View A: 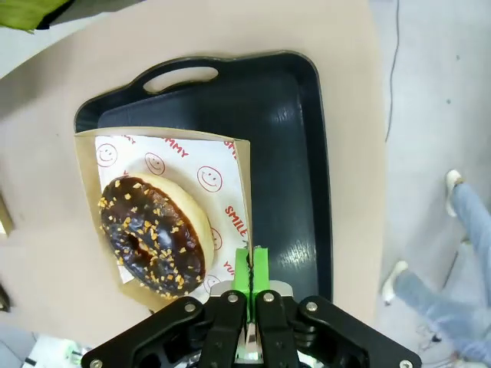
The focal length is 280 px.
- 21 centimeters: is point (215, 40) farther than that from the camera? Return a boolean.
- true
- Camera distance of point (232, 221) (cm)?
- 15.9 centimeters
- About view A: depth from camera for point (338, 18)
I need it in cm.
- 25.6 centimeters
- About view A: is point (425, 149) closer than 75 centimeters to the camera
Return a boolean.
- false
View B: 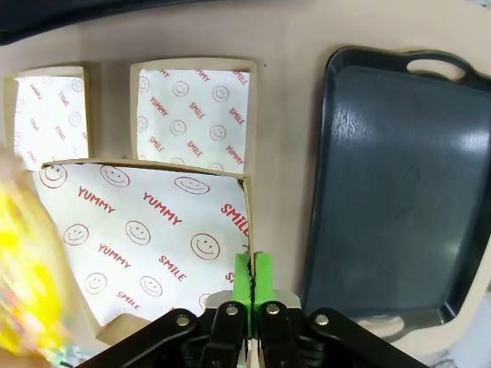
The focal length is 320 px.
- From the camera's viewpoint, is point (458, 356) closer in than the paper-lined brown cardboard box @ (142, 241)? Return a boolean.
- false
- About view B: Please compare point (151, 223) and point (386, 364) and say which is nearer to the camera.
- point (386, 364)
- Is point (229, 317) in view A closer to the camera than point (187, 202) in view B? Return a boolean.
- true
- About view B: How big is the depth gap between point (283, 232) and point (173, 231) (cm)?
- 23.4 centimeters
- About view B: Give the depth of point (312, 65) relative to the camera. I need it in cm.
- 32.8 centimeters
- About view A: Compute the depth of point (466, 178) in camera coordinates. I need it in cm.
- 117.6 centimeters
